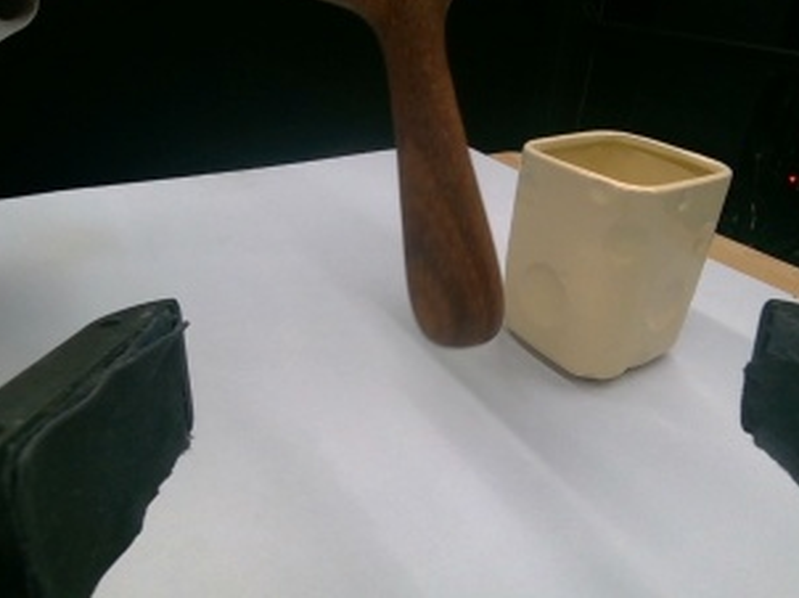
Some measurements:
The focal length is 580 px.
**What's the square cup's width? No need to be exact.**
approximately 0.10 meters

